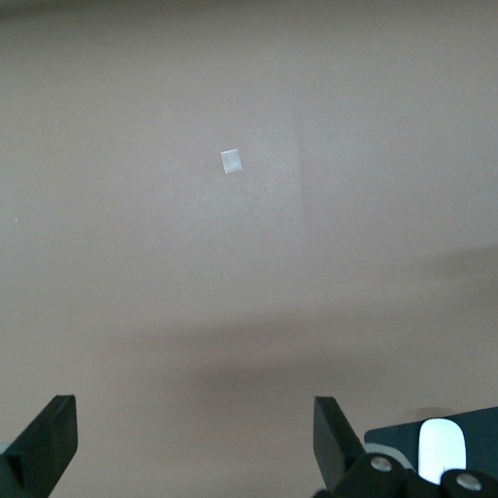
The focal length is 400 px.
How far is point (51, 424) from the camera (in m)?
0.13
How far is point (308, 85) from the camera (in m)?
0.54
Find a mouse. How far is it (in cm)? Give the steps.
Location: (441, 447)
Endpoints: (418, 450), (465, 450)
Size in the image = 465 - 418 = 47 px
Actual size ~ 6.0 cm
Depth = focal length * actual size / size in the image = 400 * 6.0 / 47 = 51.1 cm
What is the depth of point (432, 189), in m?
0.53
